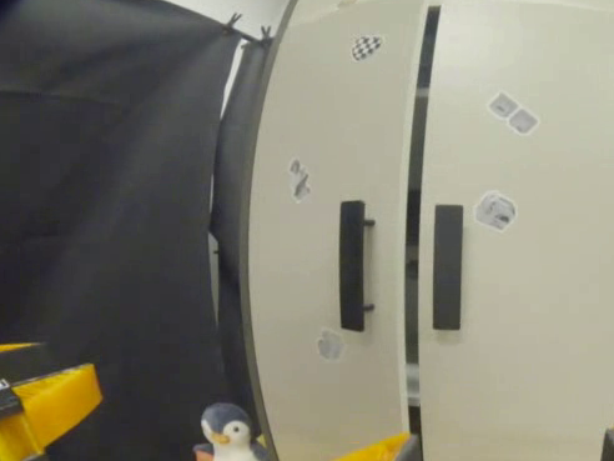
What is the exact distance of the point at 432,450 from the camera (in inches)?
15.59

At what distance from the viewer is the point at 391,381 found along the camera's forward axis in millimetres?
407

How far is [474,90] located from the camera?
1.307 ft

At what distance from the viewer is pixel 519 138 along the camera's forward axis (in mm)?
371

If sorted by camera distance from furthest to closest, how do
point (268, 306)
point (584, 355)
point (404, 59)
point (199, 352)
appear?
1. point (199, 352)
2. point (268, 306)
3. point (404, 59)
4. point (584, 355)

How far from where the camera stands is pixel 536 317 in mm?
356

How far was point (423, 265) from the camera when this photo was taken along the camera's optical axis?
0.401 meters

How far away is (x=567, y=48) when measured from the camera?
14.12 inches

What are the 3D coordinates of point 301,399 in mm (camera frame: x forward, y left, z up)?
(483, 24, -238)

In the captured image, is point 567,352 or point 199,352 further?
point 199,352

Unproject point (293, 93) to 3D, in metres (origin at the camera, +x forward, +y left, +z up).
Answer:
(0.526, 0.035, 0.207)

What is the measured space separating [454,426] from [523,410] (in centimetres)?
8.4

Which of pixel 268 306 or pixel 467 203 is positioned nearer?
pixel 467 203

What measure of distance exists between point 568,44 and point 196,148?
3.570 ft

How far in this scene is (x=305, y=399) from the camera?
18.89 inches

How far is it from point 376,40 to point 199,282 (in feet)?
3.209

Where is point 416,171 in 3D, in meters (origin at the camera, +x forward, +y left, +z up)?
(0.420, -0.115, 0.073)

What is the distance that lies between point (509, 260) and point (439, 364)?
15.0cm

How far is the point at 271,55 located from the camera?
57.1cm

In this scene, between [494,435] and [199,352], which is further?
[199,352]

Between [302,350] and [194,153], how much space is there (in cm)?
94.0

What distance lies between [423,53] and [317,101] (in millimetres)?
146

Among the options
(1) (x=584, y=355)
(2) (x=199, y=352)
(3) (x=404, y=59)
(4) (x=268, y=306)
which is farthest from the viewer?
(2) (x=199, y=352)
